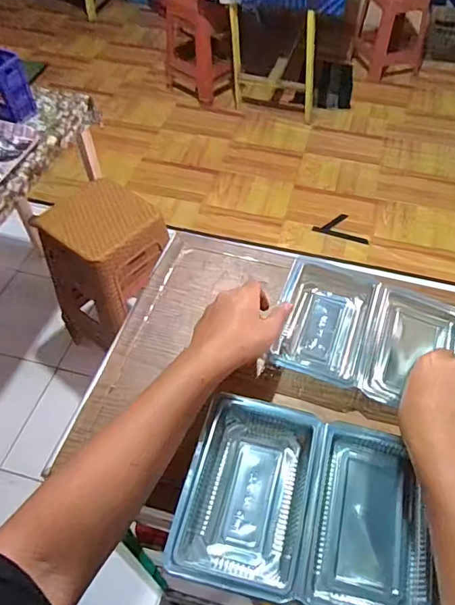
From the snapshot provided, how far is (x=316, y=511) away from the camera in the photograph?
458 mm

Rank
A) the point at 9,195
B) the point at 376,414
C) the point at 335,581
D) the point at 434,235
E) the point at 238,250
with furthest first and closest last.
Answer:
1. the point at 434,235
2. the point at 9,195
3. the point at 238,250
4. the point at 376,414
5. the point at 335,581

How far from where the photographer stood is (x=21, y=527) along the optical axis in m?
0.36

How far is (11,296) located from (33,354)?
0.43 meters

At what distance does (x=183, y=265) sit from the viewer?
70.7 cm

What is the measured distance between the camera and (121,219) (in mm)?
1464

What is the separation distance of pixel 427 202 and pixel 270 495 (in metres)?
2.25

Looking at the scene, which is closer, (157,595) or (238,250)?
(238,250)

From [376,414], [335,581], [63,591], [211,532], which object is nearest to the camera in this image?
[63,591]

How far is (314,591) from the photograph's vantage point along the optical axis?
411 mm

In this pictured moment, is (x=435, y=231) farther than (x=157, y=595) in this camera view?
Yes

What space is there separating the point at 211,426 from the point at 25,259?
189.7cm

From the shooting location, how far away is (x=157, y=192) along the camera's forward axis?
2.48 metres

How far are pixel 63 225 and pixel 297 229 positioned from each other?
116.9 centimetres

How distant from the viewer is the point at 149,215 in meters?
1.47

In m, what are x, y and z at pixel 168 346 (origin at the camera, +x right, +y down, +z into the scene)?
(-0.078, 0.060, 0.642)

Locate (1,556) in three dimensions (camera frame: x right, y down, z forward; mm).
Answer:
(-159, 180, 341)

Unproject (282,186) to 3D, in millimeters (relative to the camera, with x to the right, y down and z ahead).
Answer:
(290, -594, 2478)

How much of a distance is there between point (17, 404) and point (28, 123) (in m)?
0.99

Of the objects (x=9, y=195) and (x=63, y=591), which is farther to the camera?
(x=9, y=195)

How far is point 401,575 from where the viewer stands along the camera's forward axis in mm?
427

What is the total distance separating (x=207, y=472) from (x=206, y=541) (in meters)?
0.07

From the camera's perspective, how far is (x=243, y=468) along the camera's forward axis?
507mm
